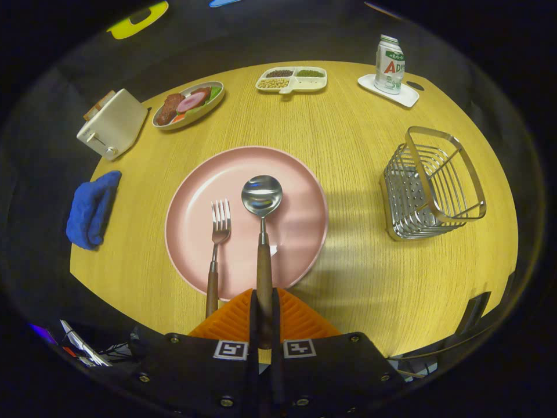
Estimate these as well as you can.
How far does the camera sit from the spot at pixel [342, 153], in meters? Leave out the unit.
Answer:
0.245
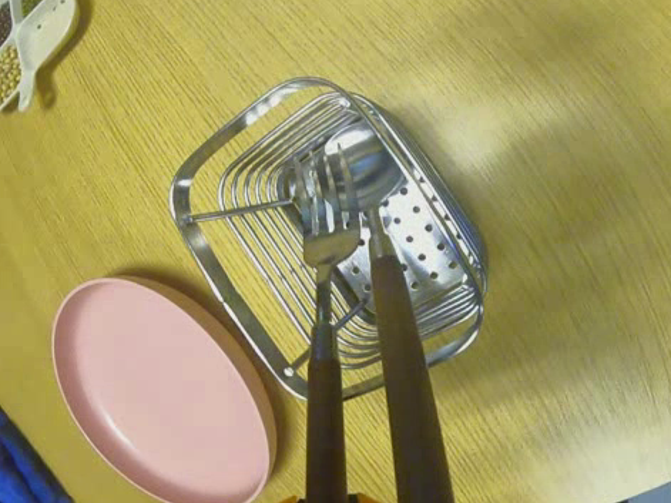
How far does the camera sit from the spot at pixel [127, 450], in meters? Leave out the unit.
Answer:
0.317
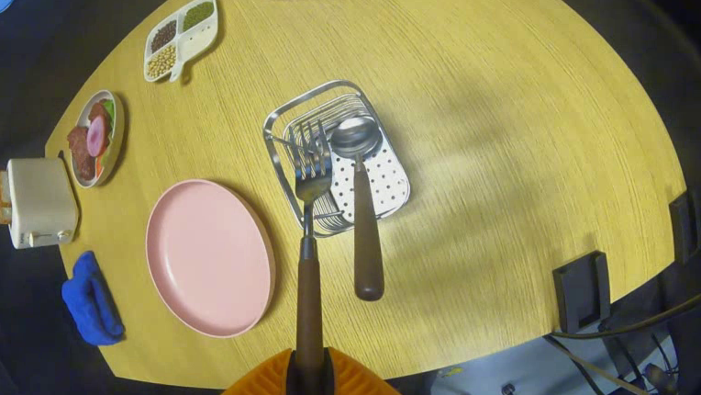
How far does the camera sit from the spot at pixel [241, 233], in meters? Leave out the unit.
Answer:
0.307
